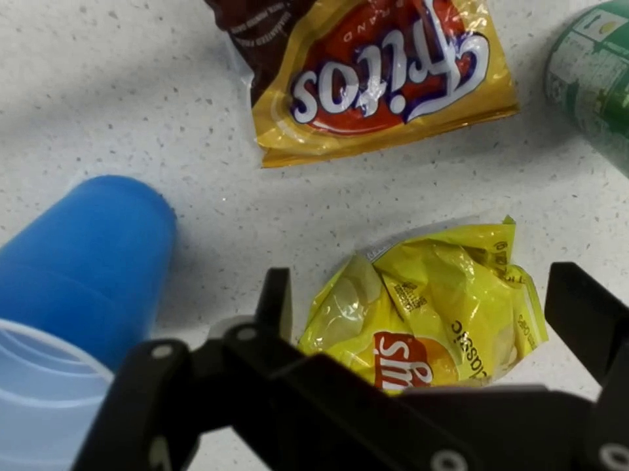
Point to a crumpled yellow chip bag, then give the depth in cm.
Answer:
(443, 307), 25.6 cm

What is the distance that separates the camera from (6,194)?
0.255 m

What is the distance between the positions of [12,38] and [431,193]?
8.24 inches

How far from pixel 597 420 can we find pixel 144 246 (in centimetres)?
19.1

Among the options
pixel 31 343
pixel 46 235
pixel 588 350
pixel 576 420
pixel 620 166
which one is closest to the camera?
pixel 576 420

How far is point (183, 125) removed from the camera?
0.767 feet

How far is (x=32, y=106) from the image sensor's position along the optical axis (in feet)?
0.751

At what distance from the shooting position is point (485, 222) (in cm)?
26.5

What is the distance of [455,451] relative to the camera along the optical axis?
0.070 m

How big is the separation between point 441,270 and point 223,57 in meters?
0.153

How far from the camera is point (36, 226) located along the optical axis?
0.675 feet

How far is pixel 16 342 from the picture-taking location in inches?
8.57

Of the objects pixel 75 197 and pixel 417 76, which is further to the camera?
pixel 75 197

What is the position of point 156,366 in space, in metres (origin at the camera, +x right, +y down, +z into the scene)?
(-0.033, 0.028, 0.102)

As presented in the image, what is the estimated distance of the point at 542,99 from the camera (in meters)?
0.226

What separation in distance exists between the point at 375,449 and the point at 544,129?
212mm

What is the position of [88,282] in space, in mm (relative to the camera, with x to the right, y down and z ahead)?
(-81, 17, 176)

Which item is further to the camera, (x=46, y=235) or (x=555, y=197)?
(x=555, y=197)
